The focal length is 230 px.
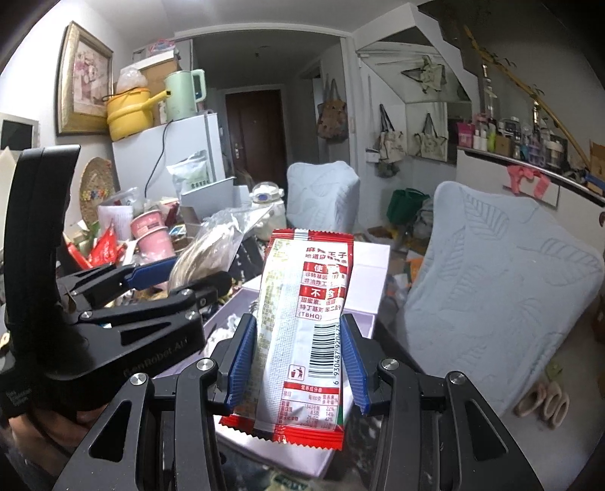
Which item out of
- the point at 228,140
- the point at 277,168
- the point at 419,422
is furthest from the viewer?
the point at 277,168

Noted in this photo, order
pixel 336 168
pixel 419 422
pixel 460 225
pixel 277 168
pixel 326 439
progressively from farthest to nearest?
1. pixel 277 168
2. pixel 336 168
3. pixel 460 225
4. pixel 326 439
5. pixel 419 422

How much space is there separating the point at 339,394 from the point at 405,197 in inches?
78.42

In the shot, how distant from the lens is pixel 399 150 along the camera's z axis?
180.5cm

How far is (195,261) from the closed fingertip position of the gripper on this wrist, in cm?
9.1

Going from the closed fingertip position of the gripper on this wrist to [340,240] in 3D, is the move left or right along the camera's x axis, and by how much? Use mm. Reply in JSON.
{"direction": "right", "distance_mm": 28}

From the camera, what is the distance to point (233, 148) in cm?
336.5

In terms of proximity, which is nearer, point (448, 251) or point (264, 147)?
point (448, 251)

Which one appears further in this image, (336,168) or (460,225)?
(336,168)

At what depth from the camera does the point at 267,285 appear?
132 millimetres

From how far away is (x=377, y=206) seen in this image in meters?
2.040

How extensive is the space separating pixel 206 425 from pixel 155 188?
1.058 m

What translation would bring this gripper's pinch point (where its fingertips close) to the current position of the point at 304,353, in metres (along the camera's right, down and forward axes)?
(0.002, 0.011, -0.022)

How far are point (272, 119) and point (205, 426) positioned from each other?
13.138 feet

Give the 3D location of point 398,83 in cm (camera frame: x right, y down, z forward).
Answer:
(93.0, -160.3, 155.0)

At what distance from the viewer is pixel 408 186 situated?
6.658ft

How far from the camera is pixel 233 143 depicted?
3.325 m

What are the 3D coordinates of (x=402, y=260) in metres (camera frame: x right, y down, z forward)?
(0.715, 0.019, 1.486)

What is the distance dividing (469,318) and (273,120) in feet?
12.605

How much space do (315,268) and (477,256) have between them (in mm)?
437

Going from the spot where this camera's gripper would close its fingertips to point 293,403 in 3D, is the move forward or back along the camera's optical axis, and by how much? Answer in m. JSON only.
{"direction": "back", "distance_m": 0.038}

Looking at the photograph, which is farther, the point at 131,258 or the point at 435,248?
the point at 435,248

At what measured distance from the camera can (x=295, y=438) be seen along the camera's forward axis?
0.080 meters

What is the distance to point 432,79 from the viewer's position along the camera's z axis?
154.4 centimetres

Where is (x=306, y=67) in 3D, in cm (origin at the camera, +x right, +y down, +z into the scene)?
(10.9, -236.7, 217.5)

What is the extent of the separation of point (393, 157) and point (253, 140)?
8.065 feet

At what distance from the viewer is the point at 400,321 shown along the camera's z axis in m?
0.540
